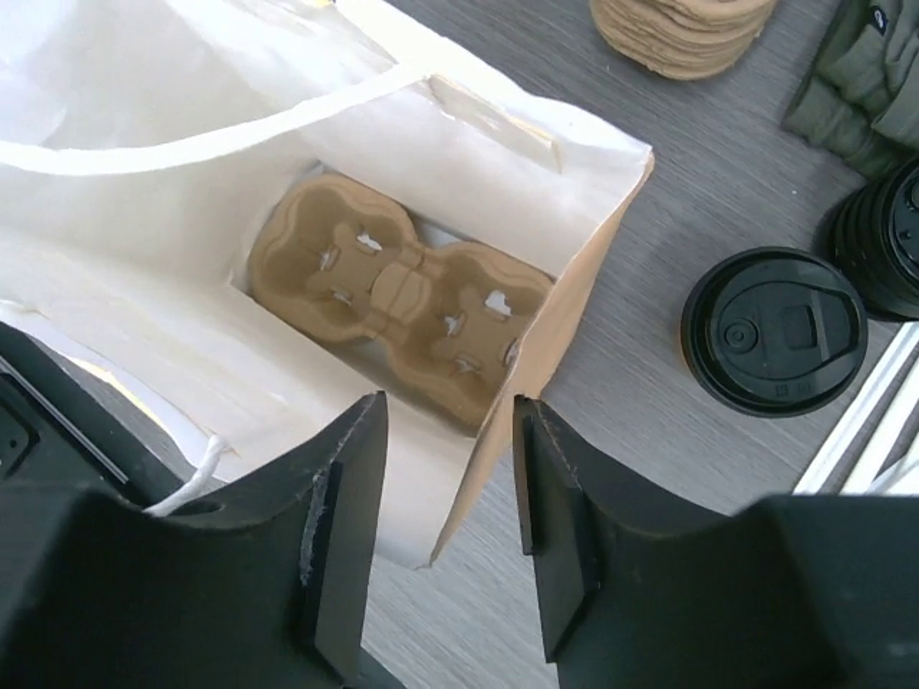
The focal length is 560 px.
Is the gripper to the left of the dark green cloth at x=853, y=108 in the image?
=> Yep
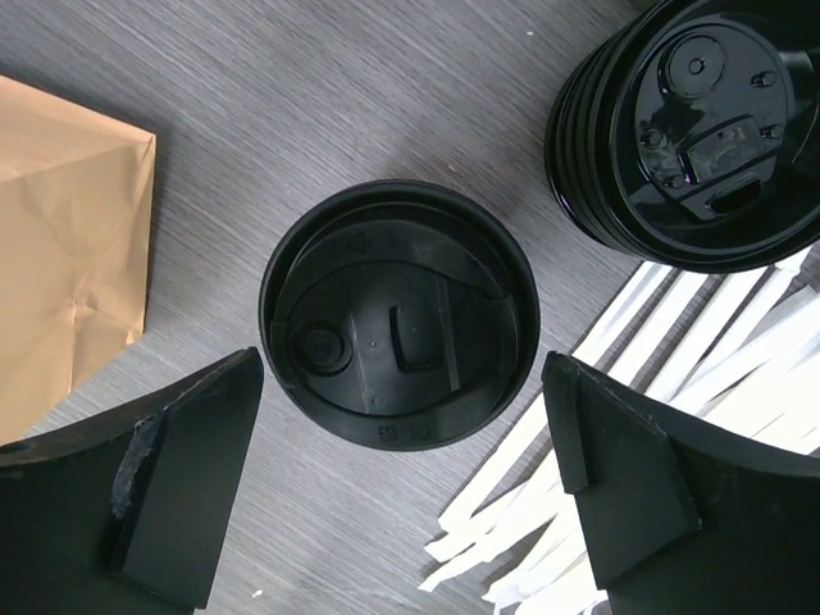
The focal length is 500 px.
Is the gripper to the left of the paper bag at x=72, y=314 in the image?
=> Nope
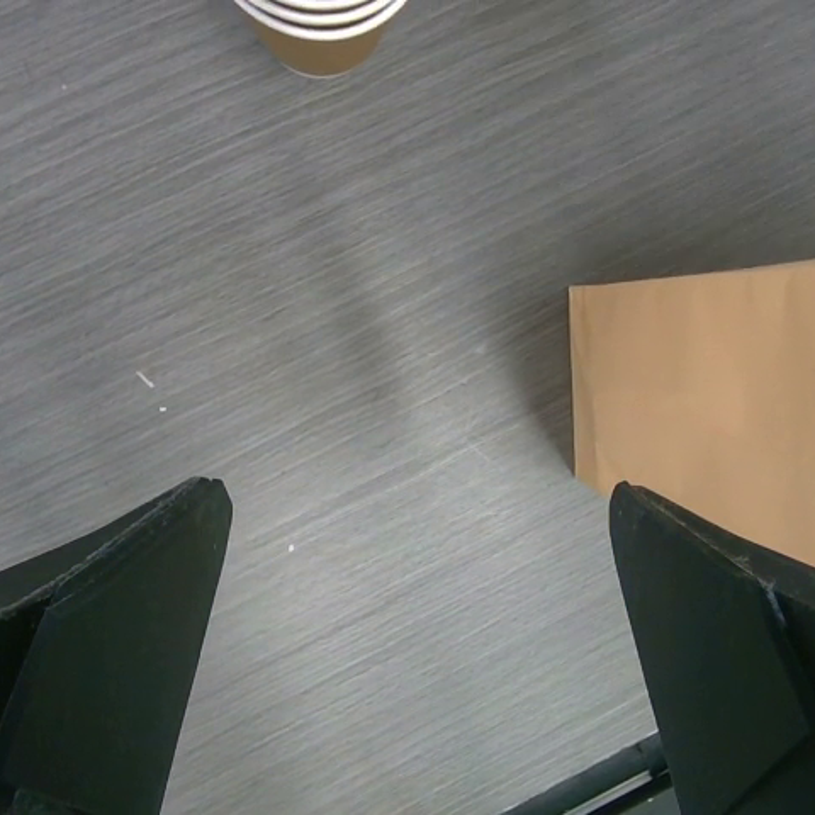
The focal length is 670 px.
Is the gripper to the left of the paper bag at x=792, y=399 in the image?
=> Yep
